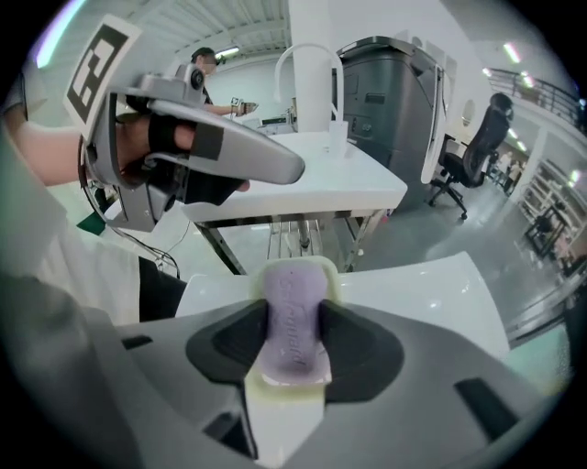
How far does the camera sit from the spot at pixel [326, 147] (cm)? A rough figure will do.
47 cm.
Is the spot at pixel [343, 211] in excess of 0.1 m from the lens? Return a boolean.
True
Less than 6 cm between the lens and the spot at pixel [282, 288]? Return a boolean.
False
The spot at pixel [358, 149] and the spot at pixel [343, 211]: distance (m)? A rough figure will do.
0.25 m.
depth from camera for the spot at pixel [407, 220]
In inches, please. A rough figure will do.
32 in.
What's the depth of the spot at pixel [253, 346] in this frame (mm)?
81 mm.
